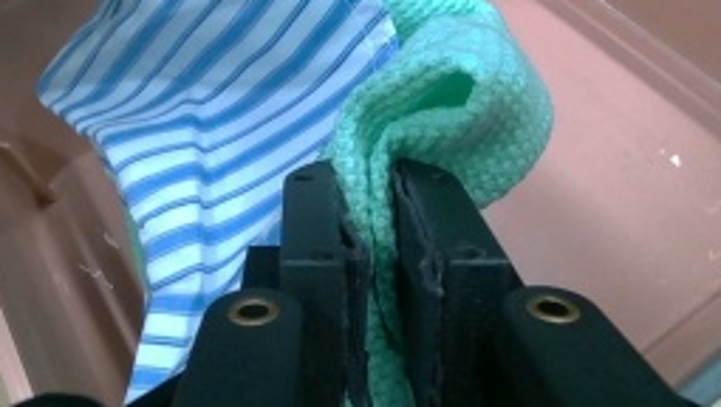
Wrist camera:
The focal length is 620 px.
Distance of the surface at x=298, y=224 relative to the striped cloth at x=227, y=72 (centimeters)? 6.3 cm.
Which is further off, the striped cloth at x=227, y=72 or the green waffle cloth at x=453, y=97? The striped cloth.
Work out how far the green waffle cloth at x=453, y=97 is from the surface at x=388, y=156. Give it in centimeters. 1.4 cm.
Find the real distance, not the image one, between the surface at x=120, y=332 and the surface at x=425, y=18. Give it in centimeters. 14.3 cm.
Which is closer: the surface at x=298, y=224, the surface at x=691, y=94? The surface at x=298, y=224.
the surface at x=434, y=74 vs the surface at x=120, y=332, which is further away The surface at x=120, y=332.
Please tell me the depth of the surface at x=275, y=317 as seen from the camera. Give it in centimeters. 6.6 cm.
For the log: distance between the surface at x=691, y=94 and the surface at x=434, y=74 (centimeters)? 19.1 cm.
